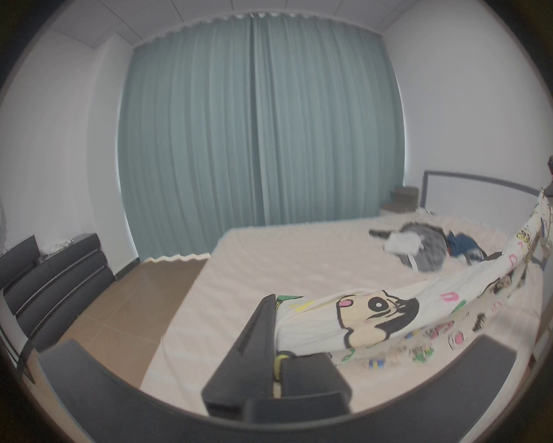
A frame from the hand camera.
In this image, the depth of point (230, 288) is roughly 504 millimetres.
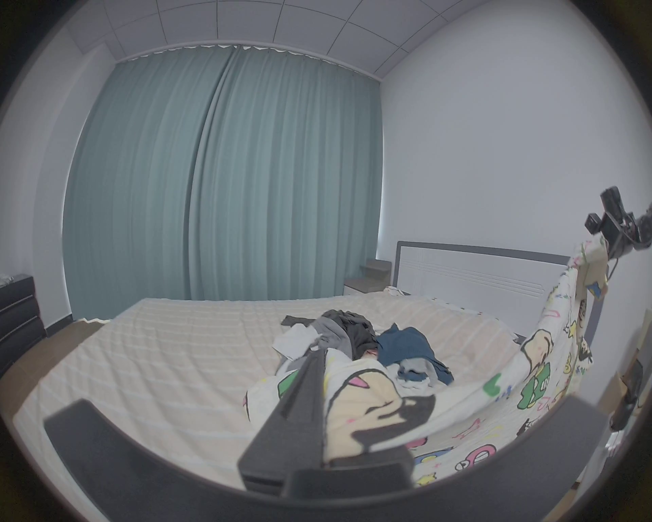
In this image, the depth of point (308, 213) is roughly 1459 millimetres.
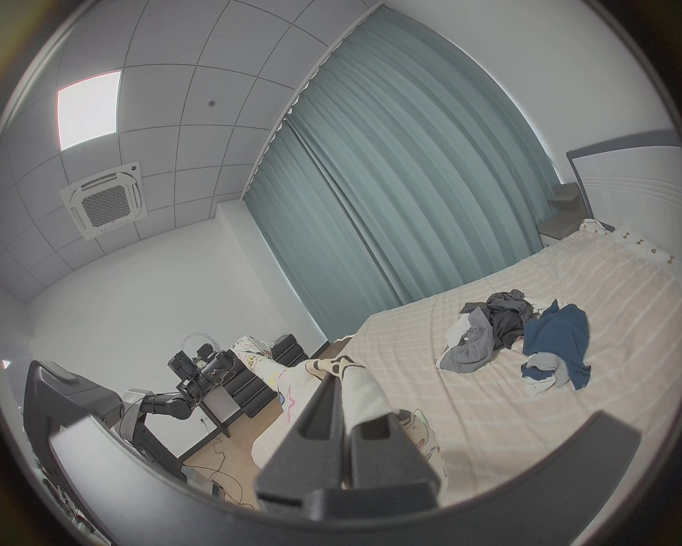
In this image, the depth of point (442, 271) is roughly 1505 millimetres.
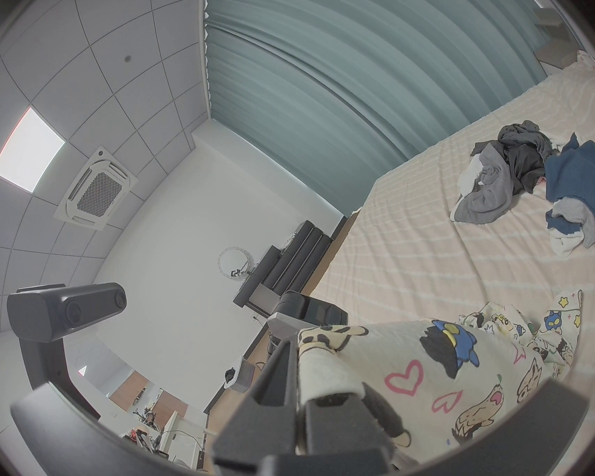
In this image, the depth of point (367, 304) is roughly 690 millimetres.
